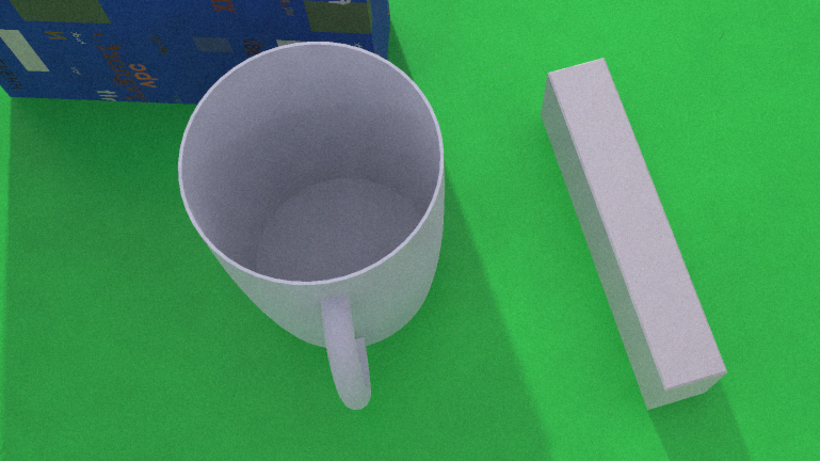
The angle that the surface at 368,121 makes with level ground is 88°.
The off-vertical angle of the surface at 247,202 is 5°.
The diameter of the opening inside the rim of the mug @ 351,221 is 8.6 cm.
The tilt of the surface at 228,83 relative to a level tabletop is 89°.
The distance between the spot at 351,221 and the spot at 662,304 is 14.0 cm.
